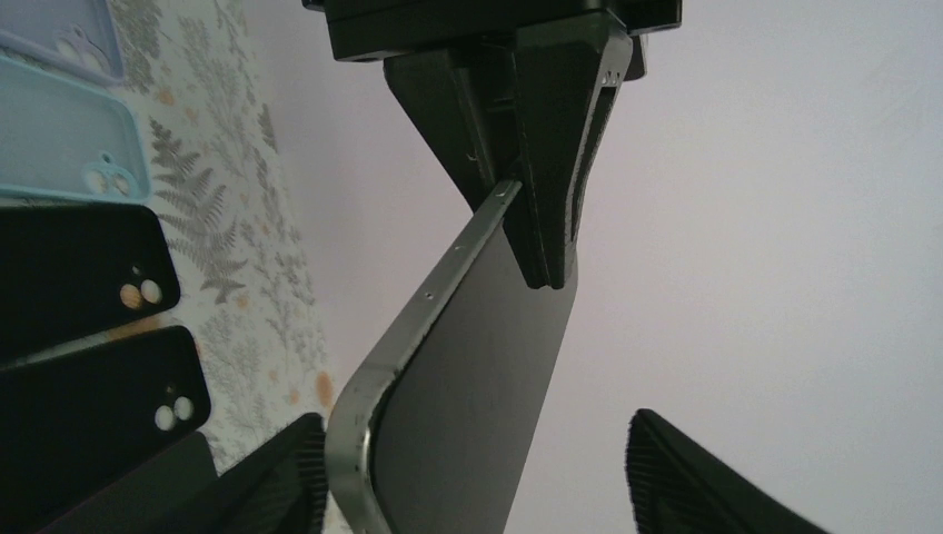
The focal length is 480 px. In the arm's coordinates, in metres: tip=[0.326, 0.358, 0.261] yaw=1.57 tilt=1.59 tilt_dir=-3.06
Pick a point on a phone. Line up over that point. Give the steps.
Phone: at (87, 266)
Spot straight below the gripper: (460, 445)
Gap right in the picture ≈ -0.032 m
Gap up in the picture ≈ 0.184 m
Picture right, in the arm's axes = (cos(yaw), sin(yaw)) = (cos(1.57), sin(1.57)) = (0.001, 1.000)
Picture up, in the arm's axes = (-sin(yaw), cos(yaw)) = (-1.000, 0.001)
Move = gap right * picture right + gap up * picture up = -0.032 * (0.001, 1.000) + 0.184 * (-1.000, 0.001) = (-0.184, -0.032) m
Target = tip + move = (0.326, 0.358) + (-0.184, -0.032) = (0.142, 0.326) m
Length of the move = sqrt((-0.184)^2 + (-0.032)^2) = 0.187 m
Lined up before moving (within 0.02 m)? 0.187 >= 0.02, so no
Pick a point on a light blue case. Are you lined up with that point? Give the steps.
Light blue case: at (70, 139)
Spot straight below the gripper: (460, 445)
Gap right in the picture ≈ -0.106 m
Gap up in the picture ≈ 0.222 m
Picture right, in the arm's axes = (cos(yaw), sin(yaw)) = (cos(1.57), sin(1.57)) = (0.001, 1.000)
Picture up, in the arm's axes = (-sin(yaw), cos(yaw)) = (-1.000, 0.001)
Move = gap right * picture right + gap up * picture up = -0.106 * (0.001, 1.000) + 0.222 * (-1.000, 0.001) = (-0.222, -0.106) m
Target = tip + move = (0.326, 0.358) + (-0.222, -0.106) = (0.104, 0.252) m
Length of the move = sqrt((-0.222)^2 + (-0.106)^2) = 0.246 m
Lined up (within 0.02 m)? 0.246 >= 0.02, so no
